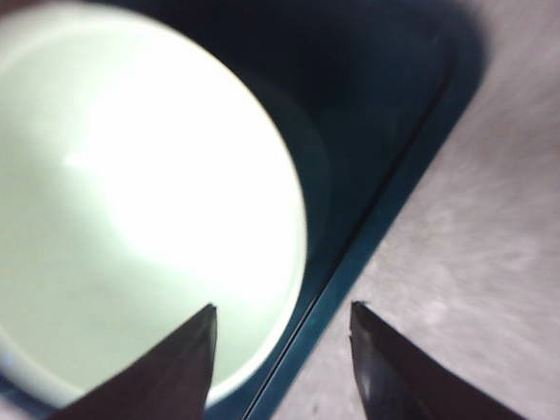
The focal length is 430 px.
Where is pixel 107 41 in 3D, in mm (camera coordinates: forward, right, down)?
(126, -50, -48)

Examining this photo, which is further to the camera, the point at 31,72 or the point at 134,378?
the point at 31,72

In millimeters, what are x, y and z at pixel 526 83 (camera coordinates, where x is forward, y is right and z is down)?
(166, 94, -48)

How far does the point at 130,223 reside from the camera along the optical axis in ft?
0.631

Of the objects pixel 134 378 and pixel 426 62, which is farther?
pixel 426 62

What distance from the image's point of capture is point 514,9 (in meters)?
0.161

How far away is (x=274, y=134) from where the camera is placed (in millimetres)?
129

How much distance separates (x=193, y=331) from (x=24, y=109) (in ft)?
0.313

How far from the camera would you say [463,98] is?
0.553 ft

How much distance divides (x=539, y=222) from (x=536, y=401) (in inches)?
3.17

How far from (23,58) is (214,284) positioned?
10.5 cm

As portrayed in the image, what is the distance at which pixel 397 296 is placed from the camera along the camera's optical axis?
191 millimetres

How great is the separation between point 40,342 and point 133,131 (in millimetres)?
89

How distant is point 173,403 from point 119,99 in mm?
103

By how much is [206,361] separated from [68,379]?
0.083 meters

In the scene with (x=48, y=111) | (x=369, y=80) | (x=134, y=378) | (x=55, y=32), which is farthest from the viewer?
(x=369, y=80)

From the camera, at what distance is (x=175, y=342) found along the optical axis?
9.9 centimetres

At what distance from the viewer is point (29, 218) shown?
17.4 cm

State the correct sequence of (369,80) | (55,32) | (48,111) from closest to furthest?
(55,32) < (48,111) < (369,80)

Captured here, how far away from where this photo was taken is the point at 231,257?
7.08 inches

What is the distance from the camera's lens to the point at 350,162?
180 mm

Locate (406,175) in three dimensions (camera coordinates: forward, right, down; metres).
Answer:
(0.178, 0.052, -0.014)

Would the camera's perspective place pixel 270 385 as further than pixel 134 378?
Yes
